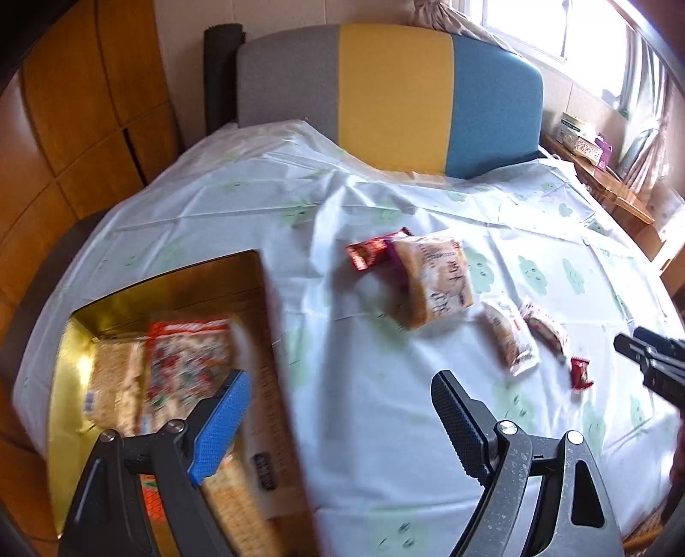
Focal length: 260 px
camera-to-spot at pixel (129, 206) distance	42.4 cm
the spot at pixel (484, 223) z-depth	33.0 cm
estimated depth of the spot at pixel (319, 299)	25.5 cm
the spot at pixel (512, 150) camera range	66.9 cm
the spot at pixel (298, 416) or the spot at pixel (191, 151) farther away	the spot at pixel (191, 151)
